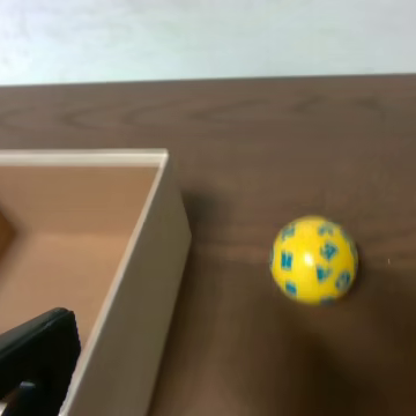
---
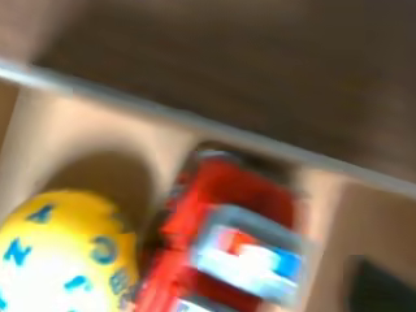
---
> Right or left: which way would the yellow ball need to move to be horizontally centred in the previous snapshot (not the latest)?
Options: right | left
left
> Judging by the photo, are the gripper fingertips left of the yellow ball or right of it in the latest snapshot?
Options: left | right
right
